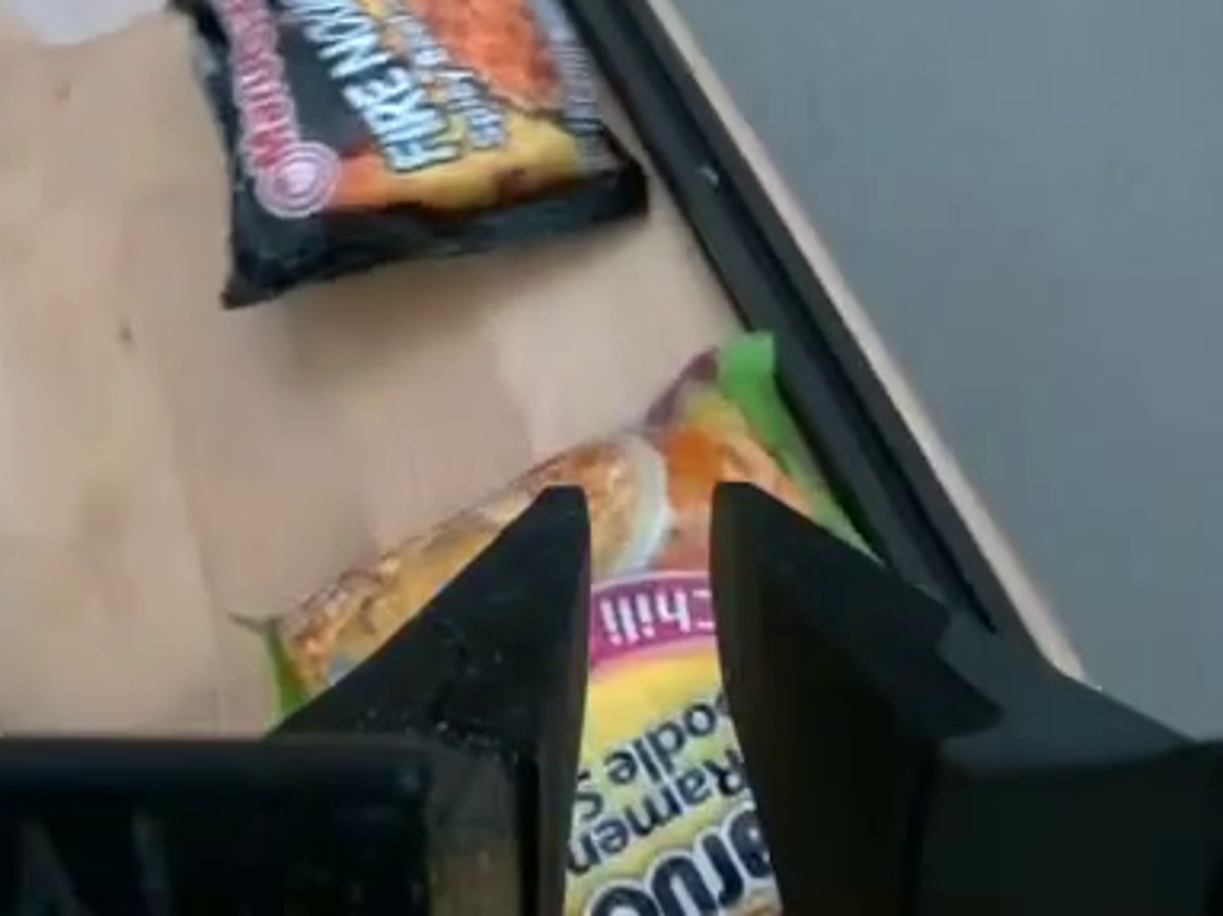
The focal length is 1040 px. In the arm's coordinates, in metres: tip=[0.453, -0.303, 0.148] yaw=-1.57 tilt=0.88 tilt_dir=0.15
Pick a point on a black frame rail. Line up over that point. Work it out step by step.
Black frame rail: pixel (761, 314)
Spot straight below the gripper: (691, 704)
Gap right in the image ≈ 0.023 m
Gap up in the image ≈ 0.103 m
Image right, in the arm's axes = (cos(yaw), sin(yaw)) = (cos(-1.57), sin(-1.57)) = (0.001, -1.000)
Image up, in the arm's axes = (-sin(yaw), cos(yaw)) = (1.000, 0.001)
Move = gap right · image right + gap up · image up = 0.023 · (0.001, -1.000) + 0.103 · (1.000, 0.001) = (0.103, -0.023) m
Goal = tip + move = (0.453, -0.303) + (0.103, -0.023) = (0.556, -0.326) m
Distance to move = √(0.103² + (-0.023)²) = 0.106 m
Lined up to begin with (within 0.02 m)? 0.106 ≥ 0.02, so no
